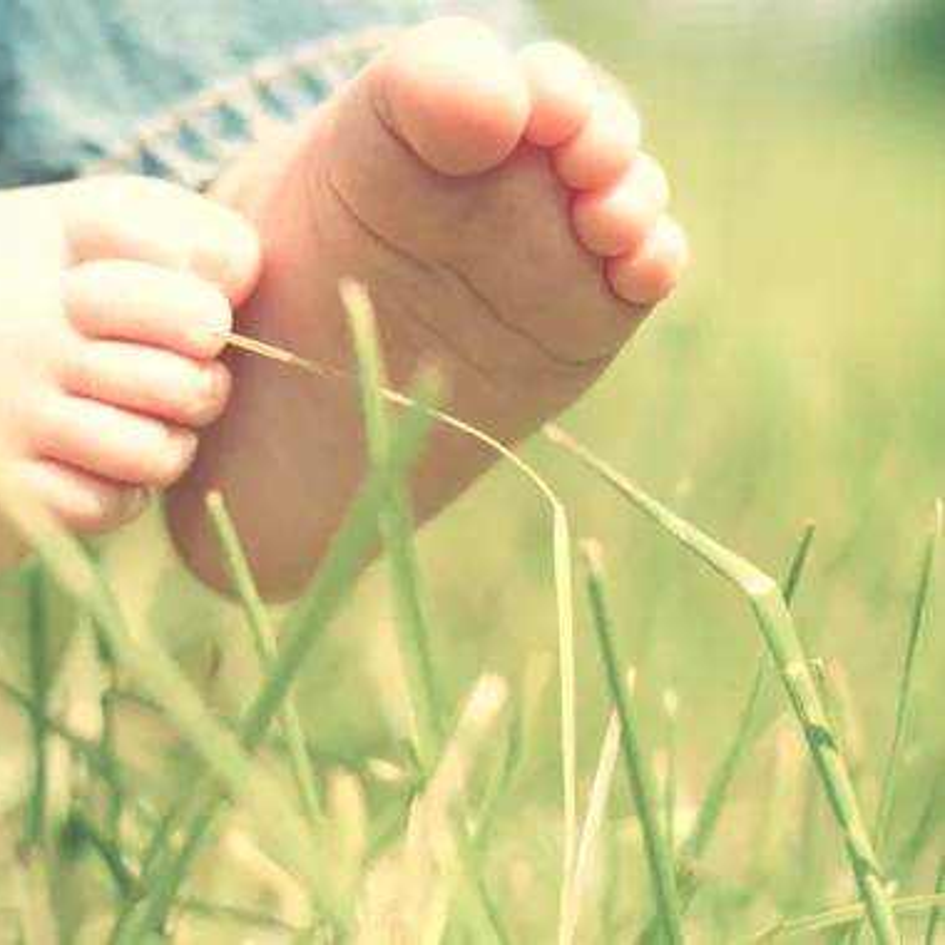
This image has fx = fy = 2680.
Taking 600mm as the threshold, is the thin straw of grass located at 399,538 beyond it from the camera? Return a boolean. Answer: False
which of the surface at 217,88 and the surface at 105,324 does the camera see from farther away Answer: The more distant is the surface at 217,88.
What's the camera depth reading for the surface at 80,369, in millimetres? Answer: I'd estimate 478mm.
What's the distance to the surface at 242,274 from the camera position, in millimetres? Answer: 496mm.
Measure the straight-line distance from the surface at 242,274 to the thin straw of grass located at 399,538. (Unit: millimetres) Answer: Approximately 117mm.
